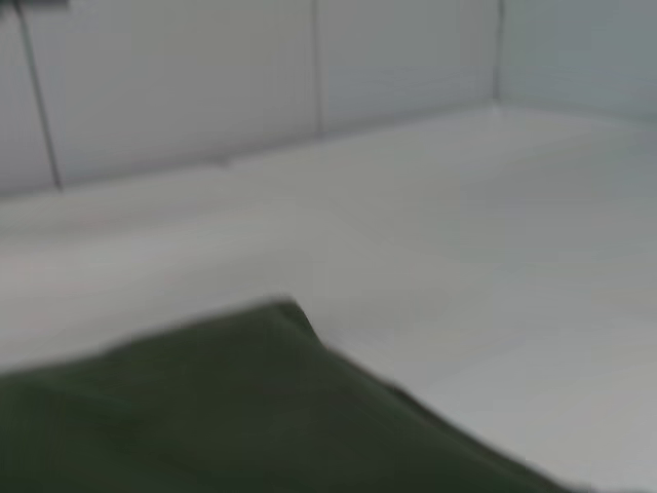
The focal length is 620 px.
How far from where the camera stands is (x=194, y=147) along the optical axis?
87.1cm

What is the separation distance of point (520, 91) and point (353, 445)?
1.015 metres

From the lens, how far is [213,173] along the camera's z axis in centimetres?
81.7

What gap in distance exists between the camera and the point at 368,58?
3.316ft

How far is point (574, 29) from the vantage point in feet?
3.454

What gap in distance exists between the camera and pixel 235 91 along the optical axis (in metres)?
0.885

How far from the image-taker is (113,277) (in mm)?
505

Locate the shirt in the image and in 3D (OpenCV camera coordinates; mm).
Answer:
(227, 412), at (-52, 79, 303)

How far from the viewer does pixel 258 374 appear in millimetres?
330

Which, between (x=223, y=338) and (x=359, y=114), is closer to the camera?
(x=223, y=338)

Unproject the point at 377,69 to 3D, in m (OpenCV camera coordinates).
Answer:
(0.071, -0.297, 1.030)

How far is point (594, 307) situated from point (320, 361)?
8.39 inches

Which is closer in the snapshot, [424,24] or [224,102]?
[224,102]

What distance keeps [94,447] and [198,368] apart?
0.069 metres

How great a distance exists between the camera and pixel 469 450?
29.1 cm

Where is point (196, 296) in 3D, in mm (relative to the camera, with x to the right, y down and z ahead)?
(-103, 35, 468)

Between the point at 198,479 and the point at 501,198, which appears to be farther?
the point at 501,198

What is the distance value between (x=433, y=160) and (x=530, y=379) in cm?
52.1
